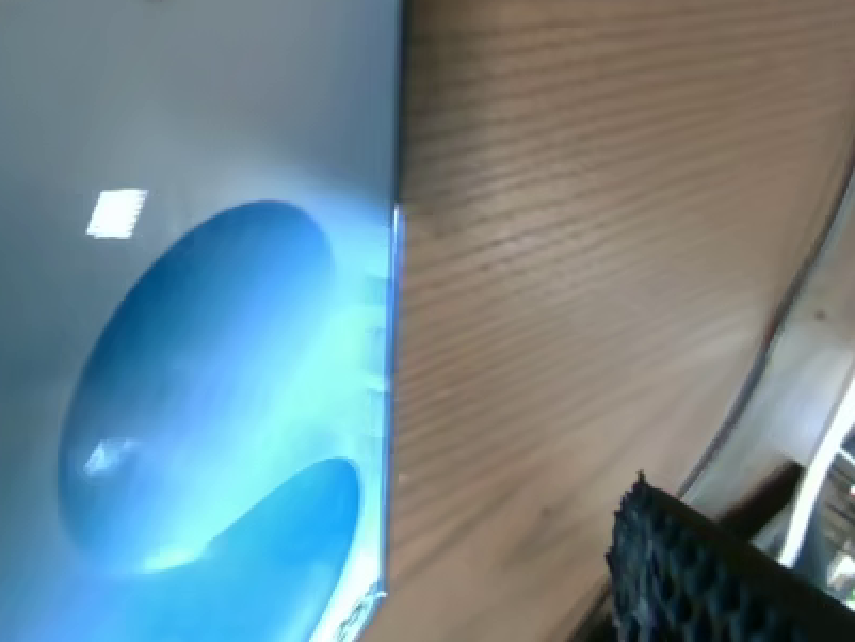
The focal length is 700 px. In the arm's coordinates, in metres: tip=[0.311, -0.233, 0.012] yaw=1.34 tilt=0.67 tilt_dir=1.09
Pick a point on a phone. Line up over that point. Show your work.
Phone: pixel (24, 220)
Spot straight below the gripper: (240, 419)
Error right in the picture ≈ -0.023 m
Error up in the picture ≈ 0.046 m
Picture right, in the arm's axes = (cos(yaw), sin(yaw)) = (cos(1.34), sin(1.34)) = (0.229, 0.973)
Picture up, in the arm's axes = (-sin(yaw), cos(yaw)) = (-0.973, 0.229)
Move = error right × picture right + error up × picture up = -0.023 × (0.229, 0.973) + 0.046 × (-0.973, 0.229) = (-0.050, -0.012) m
Target = tip + move = (0.311, -0.233) + (-0.050, -0.012) = (0.261, -0.245) m
Distance to move = √((-0.050)² + (-0.012)²) = 0.051 m
Lined up before the move (within 0.02 m)? 0.051 ≥ 0.02, so no
